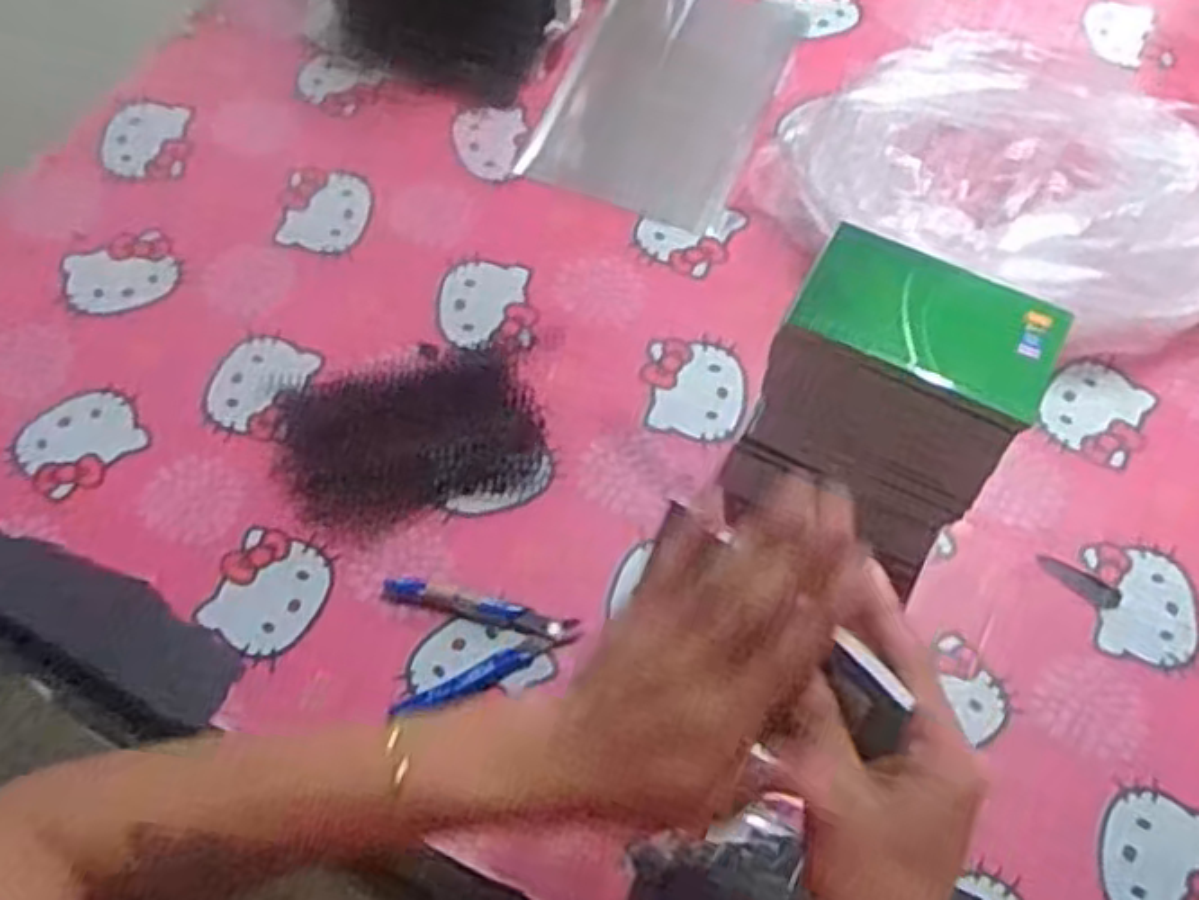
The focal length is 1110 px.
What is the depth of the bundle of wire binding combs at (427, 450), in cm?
75.1
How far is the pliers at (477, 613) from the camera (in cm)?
68.7
